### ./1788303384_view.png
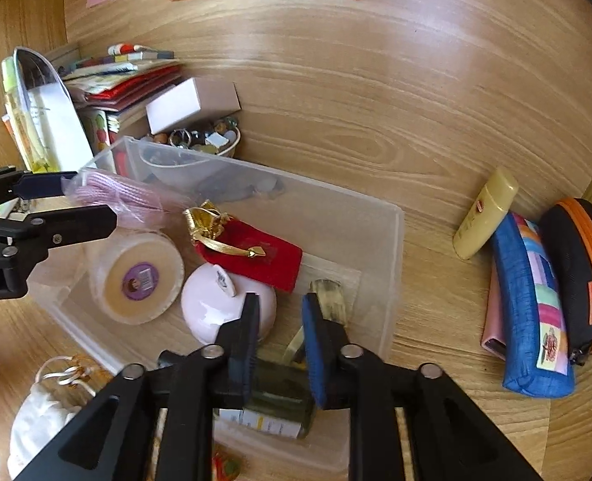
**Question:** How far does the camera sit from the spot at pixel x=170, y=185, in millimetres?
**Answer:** around 232 millimetres

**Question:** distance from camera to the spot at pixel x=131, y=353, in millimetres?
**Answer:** around 150 millimetres

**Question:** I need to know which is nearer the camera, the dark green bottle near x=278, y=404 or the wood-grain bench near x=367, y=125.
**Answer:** the dark green bottle

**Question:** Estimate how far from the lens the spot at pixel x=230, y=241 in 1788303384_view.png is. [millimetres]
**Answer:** around 170 millimetres

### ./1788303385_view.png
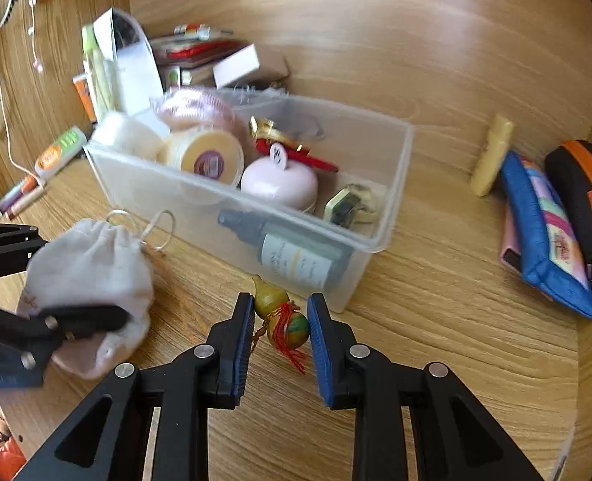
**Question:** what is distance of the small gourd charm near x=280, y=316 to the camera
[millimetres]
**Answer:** around 113 millimetres

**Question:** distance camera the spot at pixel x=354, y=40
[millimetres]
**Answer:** around 247 millimetres

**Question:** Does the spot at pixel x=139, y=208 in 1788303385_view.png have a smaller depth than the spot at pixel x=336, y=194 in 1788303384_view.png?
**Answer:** no

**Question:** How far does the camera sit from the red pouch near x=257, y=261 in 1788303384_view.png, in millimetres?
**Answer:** around 164 millimetres

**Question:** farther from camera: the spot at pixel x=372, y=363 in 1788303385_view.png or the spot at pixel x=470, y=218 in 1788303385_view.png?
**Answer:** the spot at pixel x=470, y=218 in 1788303385_view.png

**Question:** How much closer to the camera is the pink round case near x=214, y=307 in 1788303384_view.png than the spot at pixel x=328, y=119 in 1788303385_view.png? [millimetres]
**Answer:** 89 millimetres

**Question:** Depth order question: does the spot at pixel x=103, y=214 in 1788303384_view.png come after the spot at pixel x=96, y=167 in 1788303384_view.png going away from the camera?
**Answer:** no

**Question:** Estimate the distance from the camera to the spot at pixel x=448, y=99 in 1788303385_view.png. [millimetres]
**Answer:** around 245 millimetres

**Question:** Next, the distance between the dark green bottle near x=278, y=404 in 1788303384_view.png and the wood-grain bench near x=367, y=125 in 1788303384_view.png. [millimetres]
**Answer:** around 246 millimetres

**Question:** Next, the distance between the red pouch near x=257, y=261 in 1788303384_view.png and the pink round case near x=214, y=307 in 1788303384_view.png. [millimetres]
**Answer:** around 40 millimetres

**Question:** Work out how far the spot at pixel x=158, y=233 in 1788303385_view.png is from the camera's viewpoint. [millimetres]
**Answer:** around 208 millimetres

